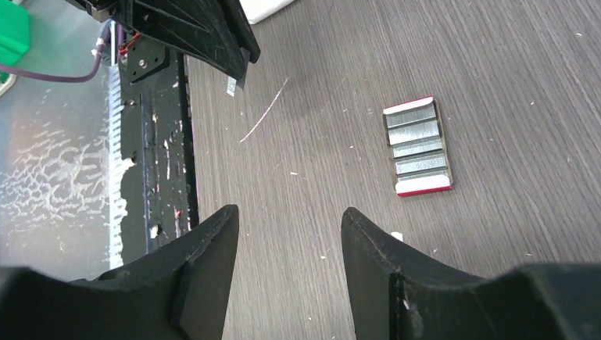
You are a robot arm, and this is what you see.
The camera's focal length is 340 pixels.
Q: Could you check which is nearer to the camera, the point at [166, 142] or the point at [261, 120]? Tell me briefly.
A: the point at [261, 120]
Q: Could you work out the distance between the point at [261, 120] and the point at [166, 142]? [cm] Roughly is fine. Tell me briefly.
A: roughly 13 cm
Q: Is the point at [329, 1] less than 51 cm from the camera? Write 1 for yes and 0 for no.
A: 1
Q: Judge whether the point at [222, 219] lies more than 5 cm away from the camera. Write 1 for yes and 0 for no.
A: 1
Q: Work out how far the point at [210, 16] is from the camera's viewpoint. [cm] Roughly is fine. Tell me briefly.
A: Roughly 21 cm.
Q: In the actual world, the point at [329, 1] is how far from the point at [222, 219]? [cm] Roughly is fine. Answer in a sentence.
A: I get 28 cm.
